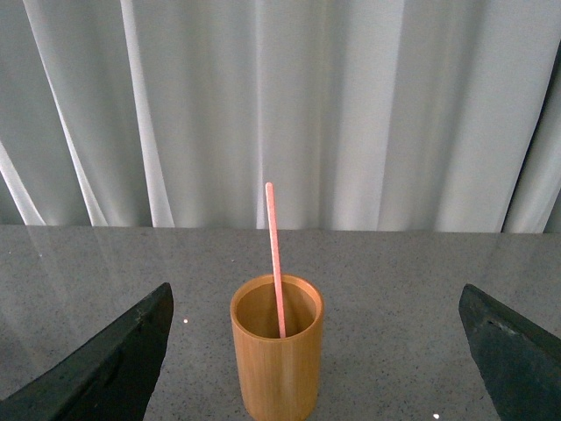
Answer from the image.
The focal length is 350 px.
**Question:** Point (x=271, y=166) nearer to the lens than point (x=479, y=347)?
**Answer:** No

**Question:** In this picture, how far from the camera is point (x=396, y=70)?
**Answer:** Maybe 495 millimetres.

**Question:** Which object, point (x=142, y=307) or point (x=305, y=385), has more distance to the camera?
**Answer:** Point (x=305, y=385) is more distant.

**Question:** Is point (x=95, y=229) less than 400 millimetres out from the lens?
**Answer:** No

